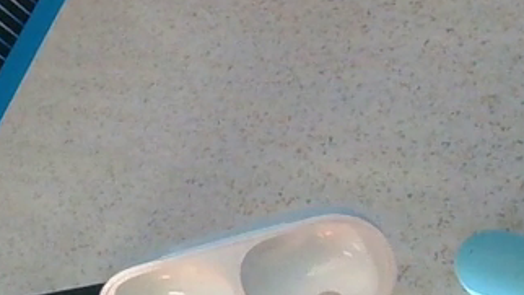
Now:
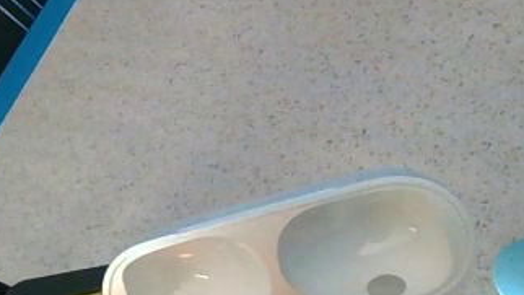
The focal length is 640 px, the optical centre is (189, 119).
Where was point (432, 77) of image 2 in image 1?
[391, 83]
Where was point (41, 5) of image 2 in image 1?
[16, 34]
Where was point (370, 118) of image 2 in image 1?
[335, 125]
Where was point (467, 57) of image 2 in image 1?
[424, 62]
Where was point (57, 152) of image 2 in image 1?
[39, 177]
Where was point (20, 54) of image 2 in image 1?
out of view
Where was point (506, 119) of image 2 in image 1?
[462, 119]
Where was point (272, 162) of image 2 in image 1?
[245, 174]
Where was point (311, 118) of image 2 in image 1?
[280, 129]
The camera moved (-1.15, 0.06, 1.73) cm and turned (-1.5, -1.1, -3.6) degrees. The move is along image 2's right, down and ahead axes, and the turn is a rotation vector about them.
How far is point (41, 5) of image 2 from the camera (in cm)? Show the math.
In image 1: (16, 34)
Lens distortion: small
Corrected for the turn = (16, 34) rotated by (1.5, 1.1, 3.6) degrees = (35, 7)
Disparity in x = 35 - 41 = -6 px, too small to triangulate
Depth ≈ 84.9 cm
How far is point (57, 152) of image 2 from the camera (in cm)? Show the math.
In image 1: (39, 177)
Lens distortion: small
Corrected for the turn = (39, 177) rotated by (1.5, 1.1, 3.6) degrees = (49, 151)
Disparity in x = 49 - 57 = -8 px, too small to triangulate
Depth ≈ 65.3 cm
